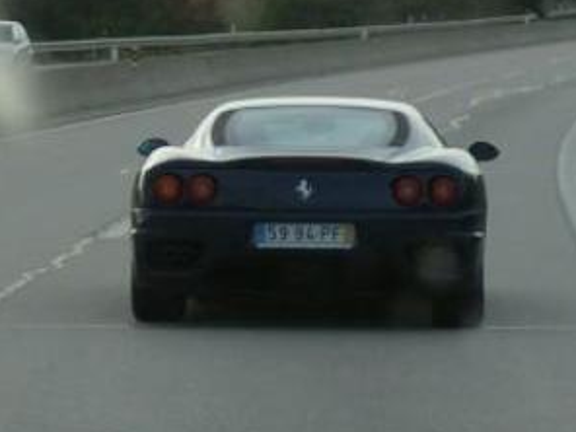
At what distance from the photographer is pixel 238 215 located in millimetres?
12167

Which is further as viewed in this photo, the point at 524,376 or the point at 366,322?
the point at 366,322

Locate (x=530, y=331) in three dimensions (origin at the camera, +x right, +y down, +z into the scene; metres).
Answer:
(1.32, 0.63, 12.46)

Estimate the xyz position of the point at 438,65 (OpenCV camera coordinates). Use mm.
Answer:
(4307, -4307, 64989)

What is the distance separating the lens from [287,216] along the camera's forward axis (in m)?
12.1

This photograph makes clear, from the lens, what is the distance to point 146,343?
11890 mm

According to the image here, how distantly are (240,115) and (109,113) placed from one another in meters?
25.7

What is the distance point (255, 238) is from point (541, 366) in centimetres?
184

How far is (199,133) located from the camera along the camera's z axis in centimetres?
1305

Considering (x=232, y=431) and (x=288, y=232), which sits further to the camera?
(x=288, y=232)

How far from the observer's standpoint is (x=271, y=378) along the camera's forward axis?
1076 centimetres

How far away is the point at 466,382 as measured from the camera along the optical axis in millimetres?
10657

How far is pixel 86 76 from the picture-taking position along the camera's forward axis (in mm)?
38917

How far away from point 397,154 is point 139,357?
2.01 m

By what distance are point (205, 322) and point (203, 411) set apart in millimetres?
3121

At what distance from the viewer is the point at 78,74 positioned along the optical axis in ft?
126

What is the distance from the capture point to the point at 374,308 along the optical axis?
13.6m

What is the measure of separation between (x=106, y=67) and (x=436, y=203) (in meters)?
28.3

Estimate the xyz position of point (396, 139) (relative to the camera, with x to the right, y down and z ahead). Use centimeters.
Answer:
(61, -44, 1289)

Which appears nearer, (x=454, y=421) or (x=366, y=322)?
(x=454, y=421)

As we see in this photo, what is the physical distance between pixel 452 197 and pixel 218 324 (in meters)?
1.56
